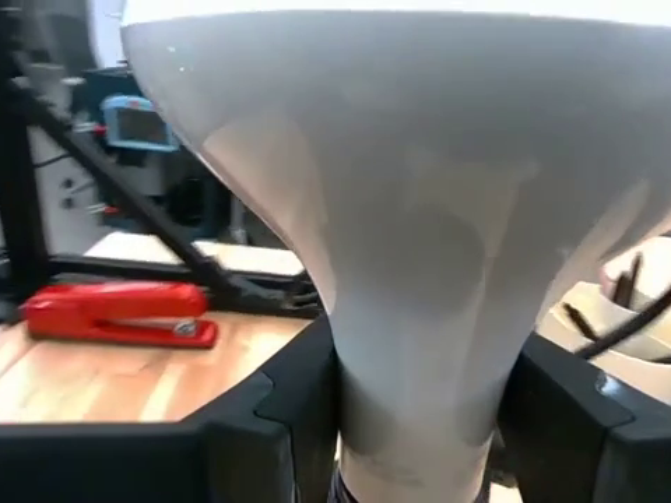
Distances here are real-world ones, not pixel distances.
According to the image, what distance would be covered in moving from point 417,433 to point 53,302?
410mm

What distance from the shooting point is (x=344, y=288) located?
6.9 centimetres

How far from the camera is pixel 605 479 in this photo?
58mm

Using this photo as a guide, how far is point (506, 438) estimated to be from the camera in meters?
0.090

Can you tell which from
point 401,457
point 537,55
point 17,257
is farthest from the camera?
point 17,257

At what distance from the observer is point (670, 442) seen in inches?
1.83

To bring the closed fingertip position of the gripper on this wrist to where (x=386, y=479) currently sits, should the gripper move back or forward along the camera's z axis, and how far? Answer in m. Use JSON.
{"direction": "back", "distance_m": 0.020}

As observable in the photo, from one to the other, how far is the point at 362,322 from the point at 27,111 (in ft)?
1.532

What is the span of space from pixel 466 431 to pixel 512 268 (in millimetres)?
38

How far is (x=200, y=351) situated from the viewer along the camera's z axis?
403mm

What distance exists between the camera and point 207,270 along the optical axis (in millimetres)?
437

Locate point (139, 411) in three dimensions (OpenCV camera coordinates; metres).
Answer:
(-0.143, 0.117, 0.344)

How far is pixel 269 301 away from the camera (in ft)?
1.476

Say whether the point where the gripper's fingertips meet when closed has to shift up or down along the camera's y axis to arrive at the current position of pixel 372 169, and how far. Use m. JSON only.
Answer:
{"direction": "up", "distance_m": 0.028}

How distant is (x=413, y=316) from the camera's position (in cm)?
6.6

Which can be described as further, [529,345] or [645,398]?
[529,345]

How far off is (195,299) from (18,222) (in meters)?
0.207

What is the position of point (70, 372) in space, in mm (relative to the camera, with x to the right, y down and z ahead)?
(-205, 94, 370)

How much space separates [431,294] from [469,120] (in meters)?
0.026

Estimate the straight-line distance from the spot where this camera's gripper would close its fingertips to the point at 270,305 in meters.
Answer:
0.355

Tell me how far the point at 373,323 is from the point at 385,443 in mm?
28

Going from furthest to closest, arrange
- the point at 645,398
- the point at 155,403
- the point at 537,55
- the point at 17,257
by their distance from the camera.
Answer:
the point at 17,257 > the point at 155,403 > the point at 645,398 > the point at 537,55

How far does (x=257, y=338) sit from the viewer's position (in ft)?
1.385

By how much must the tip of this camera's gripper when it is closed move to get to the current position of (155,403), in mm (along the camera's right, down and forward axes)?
(-154, 95, 245)

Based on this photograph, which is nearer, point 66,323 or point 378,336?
point 378,336

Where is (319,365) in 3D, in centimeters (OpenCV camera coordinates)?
(-0.3, 2.0, 7.9)

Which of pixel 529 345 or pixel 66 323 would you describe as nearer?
pixel 529 345
